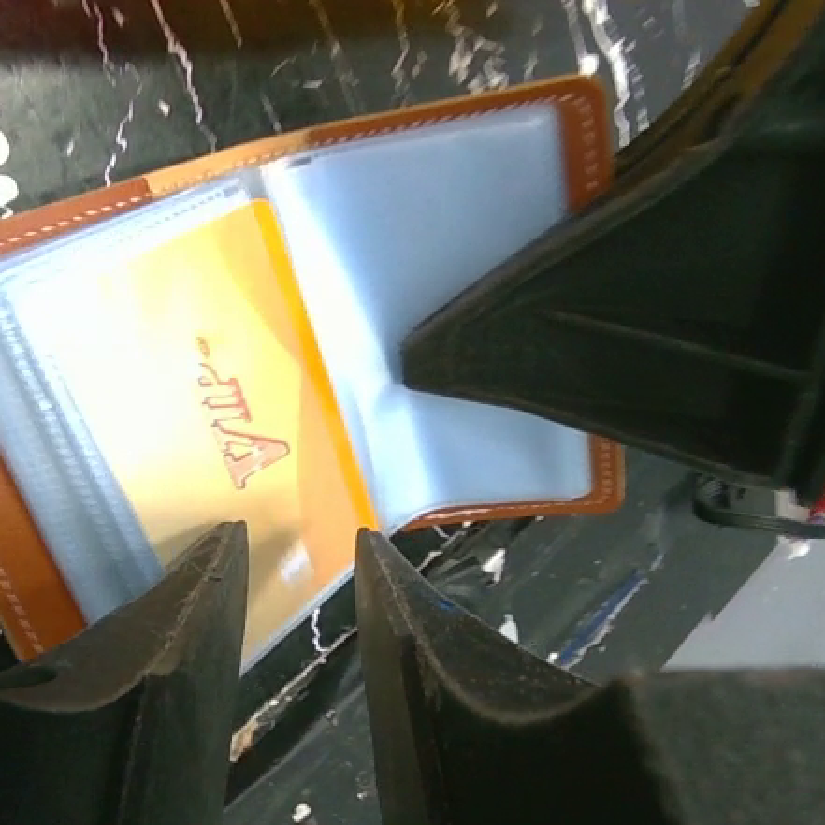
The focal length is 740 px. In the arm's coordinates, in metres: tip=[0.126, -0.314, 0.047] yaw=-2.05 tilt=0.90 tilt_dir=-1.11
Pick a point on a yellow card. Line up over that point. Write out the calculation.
Yellow card: pixel (223, 429)
Spot straight below the gripper: (258, 527)
Error right in the image ≈ -0.008 m
Error up in the image ≈ 0.022 m
Image right, in the arm's axes = (cos(yaw), sin(yaw)) = (cos(-2.05), sin(-2.05)) = (-0.461, -0.887)
Image up, in the arm's axes = (-sin(yaw), cos(yaw)) = (0.887, -0.461)
Move = error right · image right + error up · image up = -0.008 · (-0.461, -0.887) + 0.022 · (0.887, -0.461) = (0.023, -0.003) m
New position = tip + move = (0.126, -0.314) + (0.023, -0.003) = (0.149, -0.317) m
Distance to move = √(0.023² + (-0.003)²) = 0.023 m
Lined up before the move (within 0.02 m)? 0.023 ≥ 0.02, so no
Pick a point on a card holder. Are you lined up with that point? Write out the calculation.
Card holder: pixel (399, 204)
Spot straight below the gripper: (258, 527)
Error right in the image ≈ 0.029 m
Error up in the image ≈ 0.069 m
Image right, in the arm's axes = (cos(yaw), sin(yaw)) = (cos(-2.05), sin(-2.05)) = (-0.461, -0.887)
Image up, in the arm's axes = (-sin(yaw), cos(yaw)) = (0.887, -0.461)
Move = error right · image right + error up · image up = 0.029 · (-0.461, -0.887) + 0.069 · (0.887, -0.461) = (0.048, -0.058) m
New position = tip + move = (0.126, -0.314) + (0.048, -0.058) = (0.174, -0.372) m
Distance to move = √(0.048² + (-0.058)²) = 0.075 m
Lined up (within 0.02 m)? 0.075 ≥ 0.02, so no
